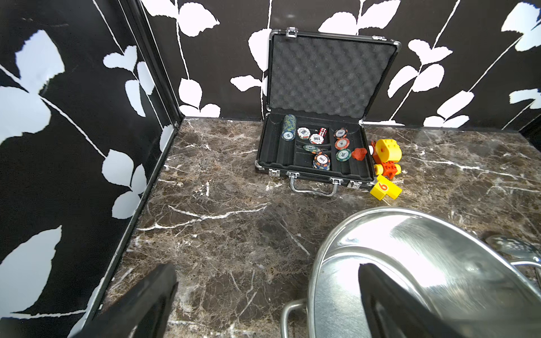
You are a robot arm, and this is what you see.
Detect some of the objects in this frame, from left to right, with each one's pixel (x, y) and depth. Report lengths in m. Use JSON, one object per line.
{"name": "poker chip", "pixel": [303, 133], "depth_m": 0.568}
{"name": "poker chip", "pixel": [311, 148], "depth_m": 0.516}
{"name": "poker chip", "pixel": [315, 139], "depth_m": 0.555}
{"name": "poker chip", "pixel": [321, 161], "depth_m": 0.491}
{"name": "black poker chip case", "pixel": [331, 82], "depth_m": 0.512}
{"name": "poker chip", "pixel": [341, 133], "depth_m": 0.562}
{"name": "poker chip", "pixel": [342, 143], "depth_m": 0.538}
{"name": "poker chip", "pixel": [343, 155], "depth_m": 0.511}
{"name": "red plastic piece", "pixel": [359, 154], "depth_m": 0.514}
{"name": "yellow number block", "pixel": [383, 186], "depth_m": 0.450}
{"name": "yellow red toy train", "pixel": [386, 153], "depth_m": 0.476}
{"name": "yellow number block", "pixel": [387, 150], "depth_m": 0.473}
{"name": "red plastic piece", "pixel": [390, 170], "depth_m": 0.480}
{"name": "large metal pot", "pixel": [477, 292], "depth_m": 0.248}

